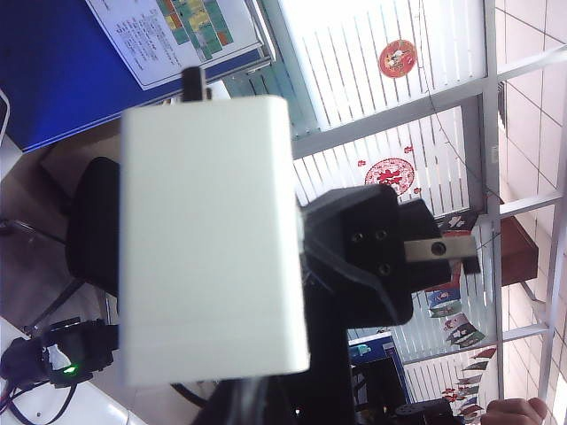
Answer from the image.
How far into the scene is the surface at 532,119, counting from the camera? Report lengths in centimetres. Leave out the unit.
296.6

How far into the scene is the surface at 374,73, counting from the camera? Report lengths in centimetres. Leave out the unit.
185.5

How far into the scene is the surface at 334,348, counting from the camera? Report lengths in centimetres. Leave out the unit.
19.3

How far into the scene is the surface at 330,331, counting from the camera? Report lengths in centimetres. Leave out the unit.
19.3

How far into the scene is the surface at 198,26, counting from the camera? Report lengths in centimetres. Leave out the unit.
56.5

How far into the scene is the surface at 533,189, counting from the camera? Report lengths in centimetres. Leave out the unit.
316.5

